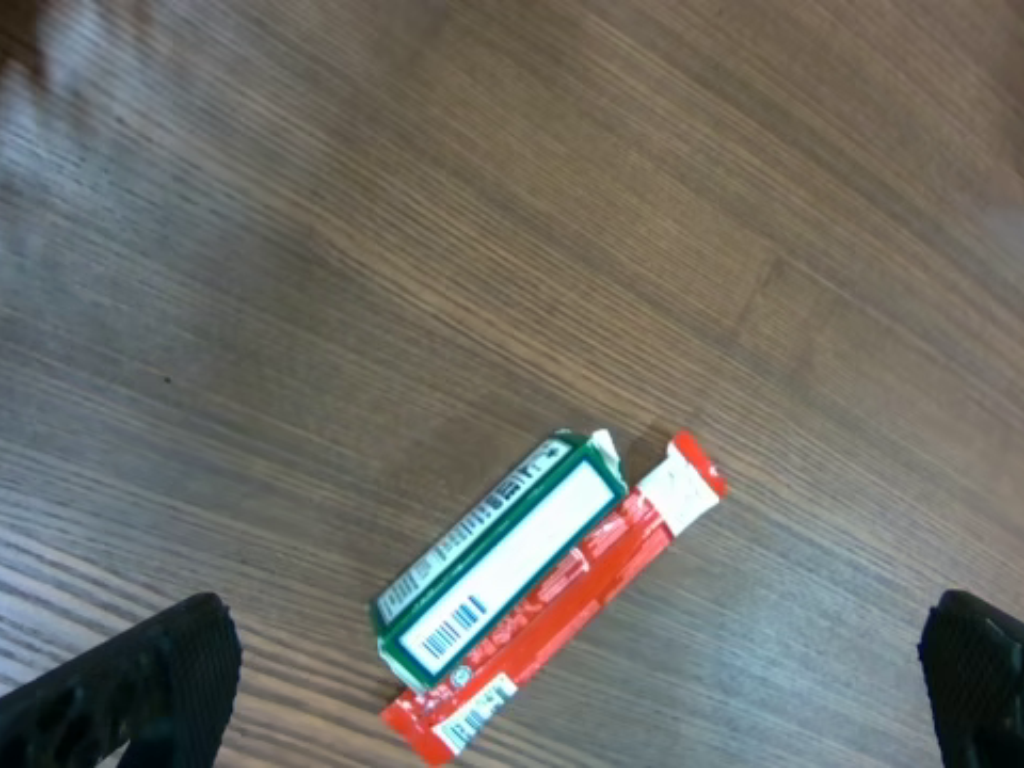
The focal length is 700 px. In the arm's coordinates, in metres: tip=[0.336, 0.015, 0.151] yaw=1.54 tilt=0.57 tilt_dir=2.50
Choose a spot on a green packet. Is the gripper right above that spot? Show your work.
Green packet: pixel (442, 604)
Spot straight below the gripper: (422, 480)
Error right in the picture ≈ 0.002 m
Error up in the picture ≈ -0.035 m
Picture right, in the arm's axes = (cos(yaw), sin(yaw)) = (cos(1.54), sin(1.54)) = (0.031, 1.000)
Picture up, in the arm's axes = (-sin(yaw), cos(yaw)) = (-1.000, 0.031)
Move = error right * picture right + error up * picture up = 0.002 * (0.031, 1.000) + (-0.035) * (-1.000, 0.031) = (0.035, 0.001) m
Goal = tip + move = (0.336, 0.015) + (0.035, 0.001) = (0.371, 0.016) m
Length of the move = sqrt(0.035^2 + 0.001^2) = 0.035 m
Lined up (within 0.02 m)? 0.035 >= 0.02, so no
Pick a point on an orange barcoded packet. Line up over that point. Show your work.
Orange barcoded packet: pixel (438, 717)
Spot straight below the gripper: (422, 480)
Error right in the picture ≈ 0.005 m
Error up in the picture ≈ -0.084 m
Picture right, in the arm's axes = (cos(yaw), sin(yaw)) = (cos(1.54), sin(1.54)) = (0.031, 1.000)
Picture up, in the arm's axes = (-sin(yaw), cos(yaw)) = (-1.000, 0.031)
Move = error right * picture right + error up * picture up = 0.005 * (0.031, 1.000) + (-0.084) * (-1.000, 0.031) = (0.084, 0.002) m
Goal = tip + move = (0.336, 0.015) + (0.084, 0.002) = (0.420, 0.017) m
Length of the move = sqrt(0.084^2 + 0.002^2) = 0.084 m
Lined up before the move (within 0.02 m)? 0.084 >= 0.02, so no
